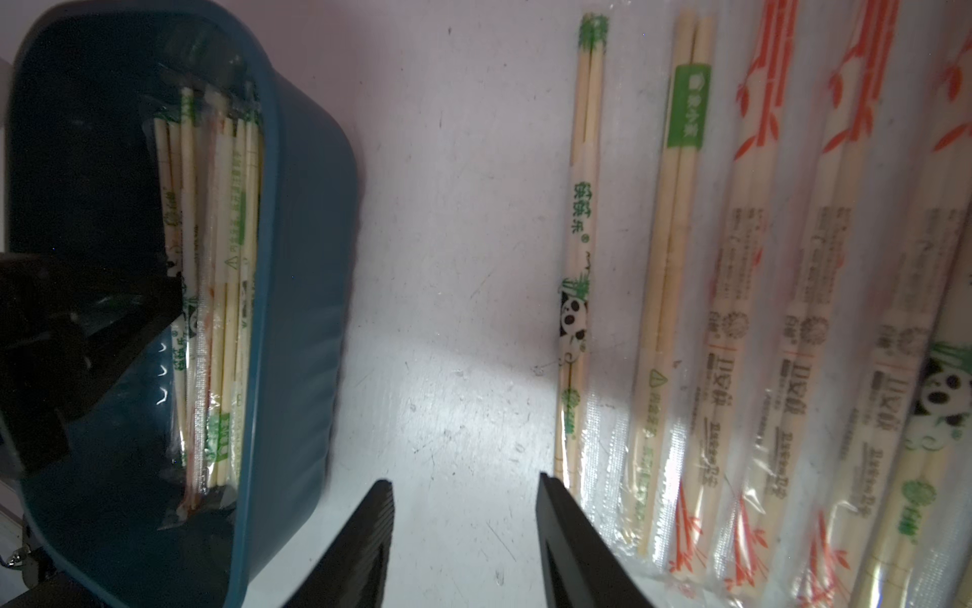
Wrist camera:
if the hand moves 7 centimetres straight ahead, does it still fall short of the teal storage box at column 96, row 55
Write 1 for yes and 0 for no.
1
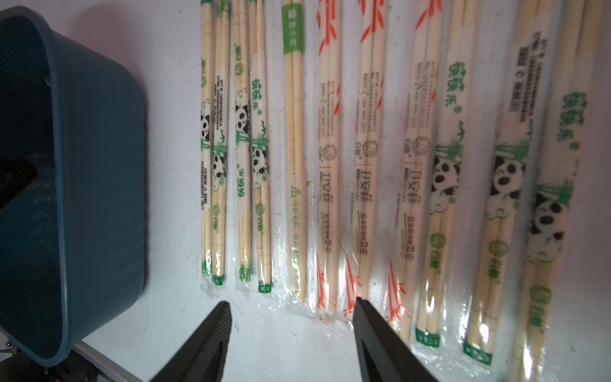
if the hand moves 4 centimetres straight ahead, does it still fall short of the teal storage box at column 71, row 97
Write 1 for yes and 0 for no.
1
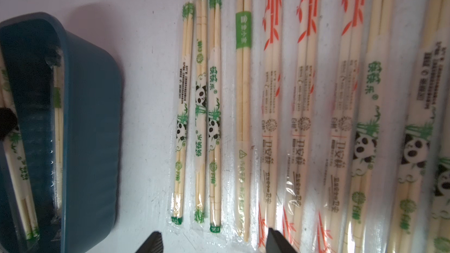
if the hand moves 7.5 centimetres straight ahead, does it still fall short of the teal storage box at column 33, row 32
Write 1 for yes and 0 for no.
1
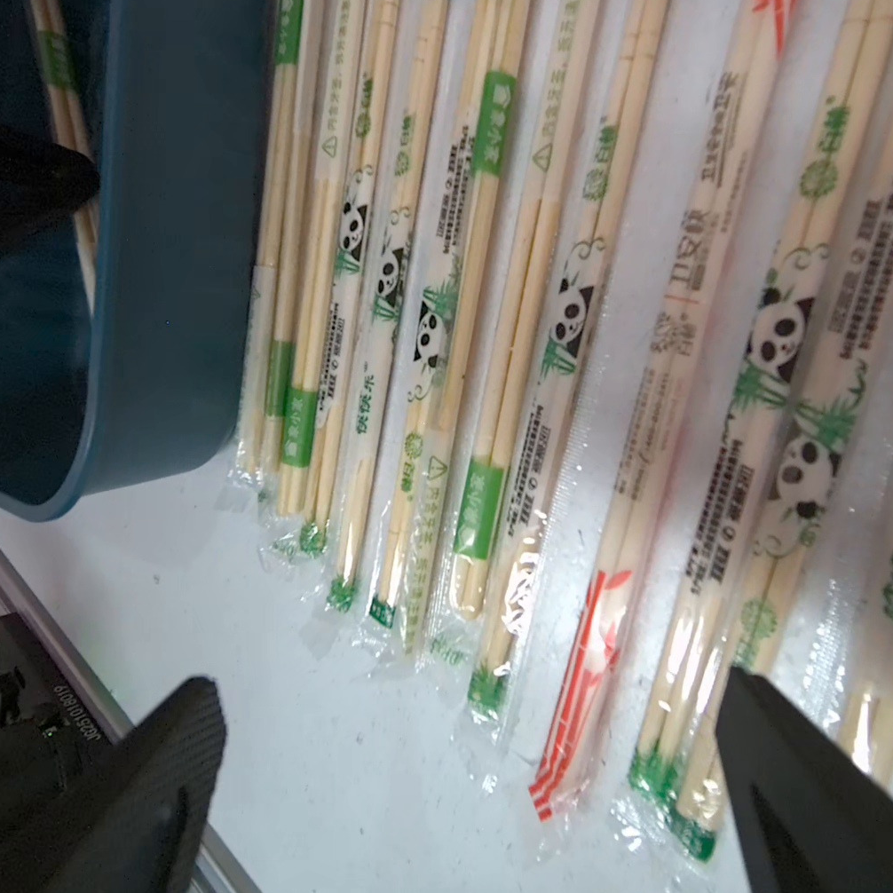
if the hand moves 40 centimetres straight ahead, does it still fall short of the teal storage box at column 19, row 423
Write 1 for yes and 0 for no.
0
